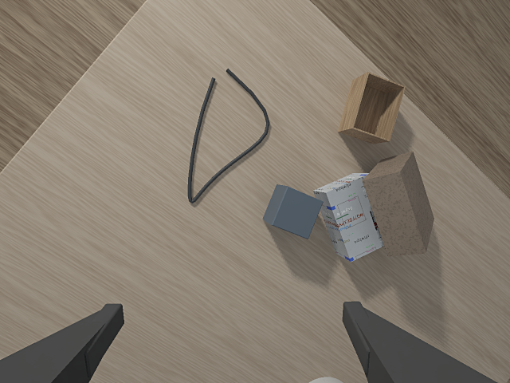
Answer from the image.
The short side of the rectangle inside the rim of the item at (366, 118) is 4.9 centimetres.
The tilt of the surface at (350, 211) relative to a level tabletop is 0 deg.
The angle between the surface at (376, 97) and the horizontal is 0 deg.
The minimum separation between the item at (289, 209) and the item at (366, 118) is 9.4 centimetres.
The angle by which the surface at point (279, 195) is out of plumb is 1 deg.
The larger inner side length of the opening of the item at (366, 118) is 6.6 centimetres.
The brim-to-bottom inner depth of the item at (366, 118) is 3.6 centimetres.
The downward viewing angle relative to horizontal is 78 deg.
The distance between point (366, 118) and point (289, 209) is 17.1 centimetres.
